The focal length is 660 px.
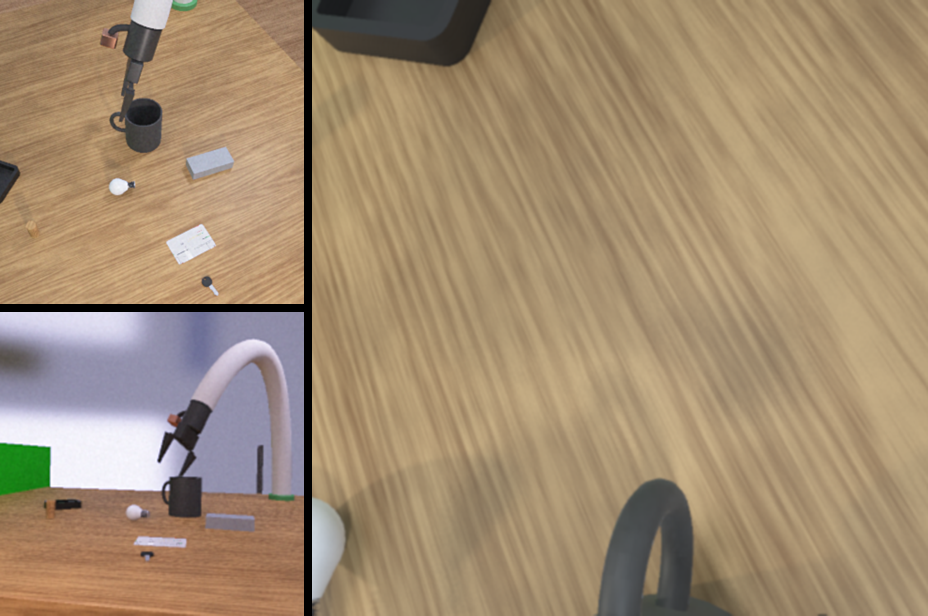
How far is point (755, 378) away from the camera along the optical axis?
235 millimetres

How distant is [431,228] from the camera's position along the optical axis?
295mm

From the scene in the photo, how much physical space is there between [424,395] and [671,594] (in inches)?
5.20

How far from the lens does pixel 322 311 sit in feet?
0.987

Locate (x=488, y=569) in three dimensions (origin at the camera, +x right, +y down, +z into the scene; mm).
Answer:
(-49, 98, 245)

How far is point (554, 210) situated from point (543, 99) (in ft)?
0.183

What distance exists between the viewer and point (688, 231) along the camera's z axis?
0.257 m

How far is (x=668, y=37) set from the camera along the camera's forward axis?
0.931ft

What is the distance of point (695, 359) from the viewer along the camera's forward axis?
24.3 cm

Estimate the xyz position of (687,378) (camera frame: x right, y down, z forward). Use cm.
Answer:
(2.4, 2.5, 24.2)

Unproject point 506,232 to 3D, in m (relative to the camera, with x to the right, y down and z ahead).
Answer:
(-0.049, -0.032, 0.282)

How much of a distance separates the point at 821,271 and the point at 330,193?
0.764ft

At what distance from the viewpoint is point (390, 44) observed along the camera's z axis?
31.4 centimetres

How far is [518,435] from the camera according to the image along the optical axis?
0.255 meters

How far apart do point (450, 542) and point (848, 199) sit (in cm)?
19.7

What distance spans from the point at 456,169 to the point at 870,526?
221 millimetres

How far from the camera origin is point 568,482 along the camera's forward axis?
0.801ft
